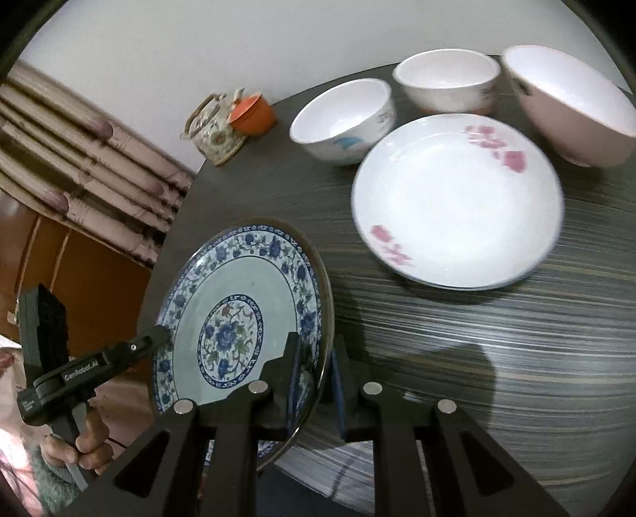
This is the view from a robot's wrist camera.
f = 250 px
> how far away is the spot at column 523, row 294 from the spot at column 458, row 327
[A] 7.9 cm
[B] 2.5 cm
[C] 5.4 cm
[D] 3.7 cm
C
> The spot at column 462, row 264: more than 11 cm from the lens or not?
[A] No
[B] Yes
B
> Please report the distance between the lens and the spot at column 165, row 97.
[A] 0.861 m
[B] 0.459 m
B
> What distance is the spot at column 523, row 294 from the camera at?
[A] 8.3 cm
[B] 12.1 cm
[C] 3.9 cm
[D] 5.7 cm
B
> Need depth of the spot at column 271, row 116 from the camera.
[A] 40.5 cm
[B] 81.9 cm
A
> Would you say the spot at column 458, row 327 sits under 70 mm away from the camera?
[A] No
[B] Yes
A
